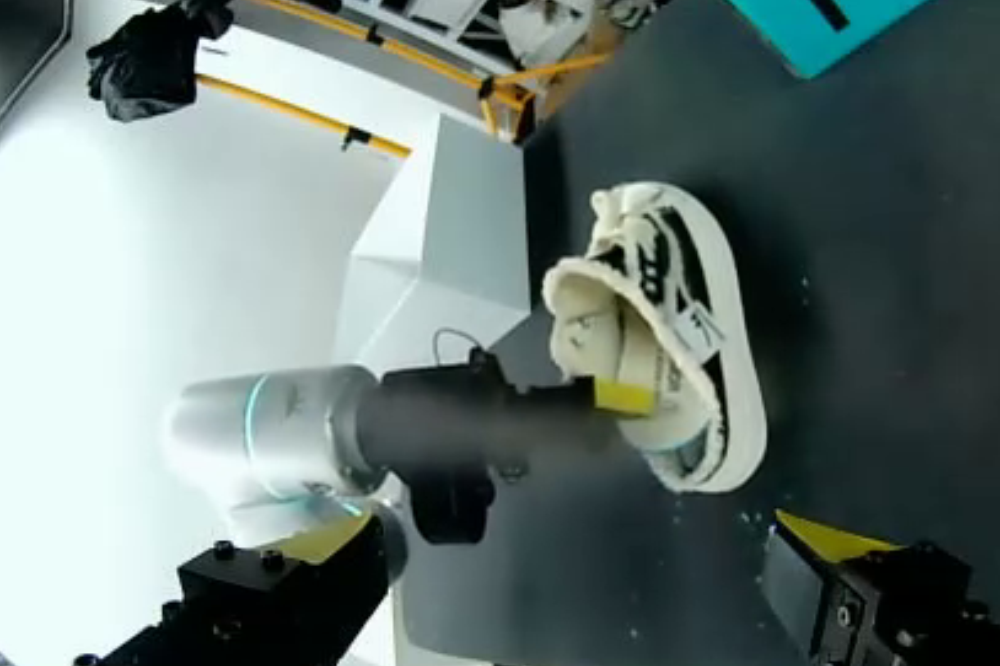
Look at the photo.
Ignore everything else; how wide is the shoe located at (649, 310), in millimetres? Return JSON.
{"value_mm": 134}

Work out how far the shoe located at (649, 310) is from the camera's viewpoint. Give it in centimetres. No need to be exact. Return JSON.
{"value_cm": 31}

